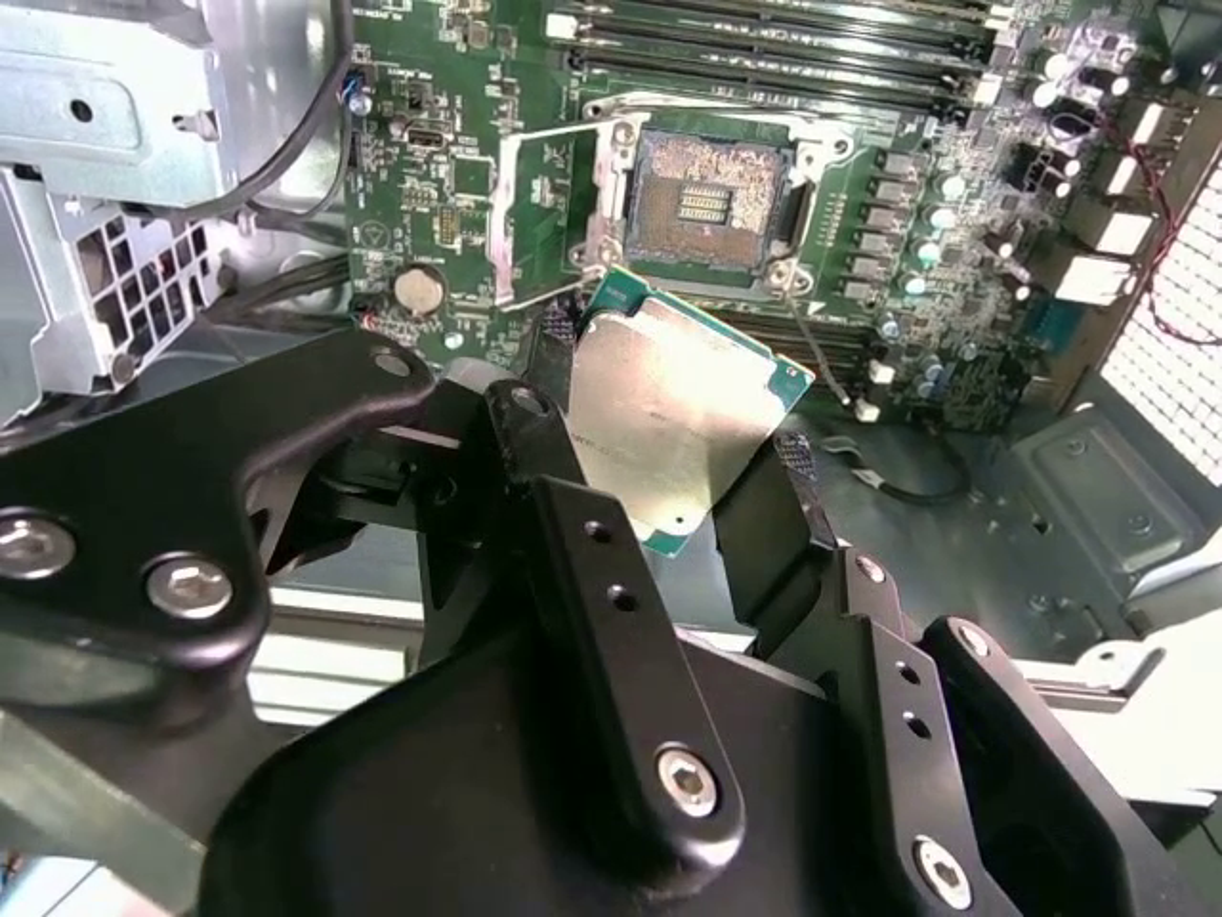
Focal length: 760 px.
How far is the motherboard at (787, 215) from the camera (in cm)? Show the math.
Physical span ≈ 30.6 cm
Endpoints: (348, 215), (1154, 215)
Span in the image = 1154 - 348 = 806 px
Depth = focal length * physical span / span in the image = 760 * 30.6 / 806 = 28.9 cm
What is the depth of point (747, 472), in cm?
15.3
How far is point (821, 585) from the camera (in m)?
0.120
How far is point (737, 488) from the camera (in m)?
0.154
